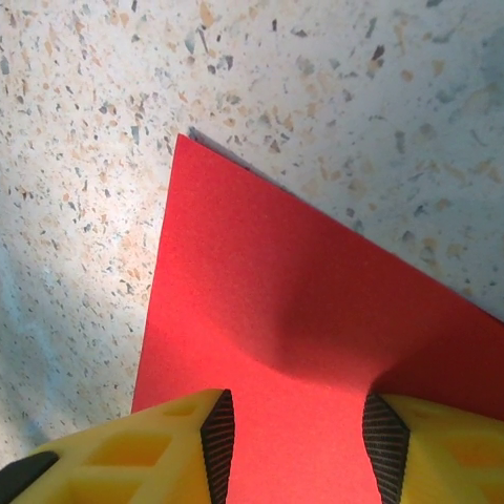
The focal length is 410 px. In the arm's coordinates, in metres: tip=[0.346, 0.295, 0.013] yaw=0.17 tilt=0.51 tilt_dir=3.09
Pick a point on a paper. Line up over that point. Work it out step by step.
Paper: at (276, 299)
Going straight down, the gripper lands at: (315, 394)
Gap right in the picture ≈ -0.009 m
Gap up in the picture ≈ 0.023 m
Picture right, in the arm's axes = (cos(yaw), sin(yaw)) = (cos(0.17), sin(0.17)) = (0.986, 0.169)
Picture up, in the arm's axes = (-sin(yaw), cos(yaw)) = (-0.169, 0.986)
Move = gap right × picture right + gap up × picture up = -0.009 × (0.986, 0.169) + 0.023 × (-0.169, 0.986) = (-0.013, 0.021) m
New position = tip + move = (0.346, 0.295) + (-0.013, 0.021) = (0.333, 0.316) m
Length of the move = √((-0.013)² + 0.021²) = 0.025 m
Already lined up (within 0.02 m)? 0.025 ≥ 0.02, so no
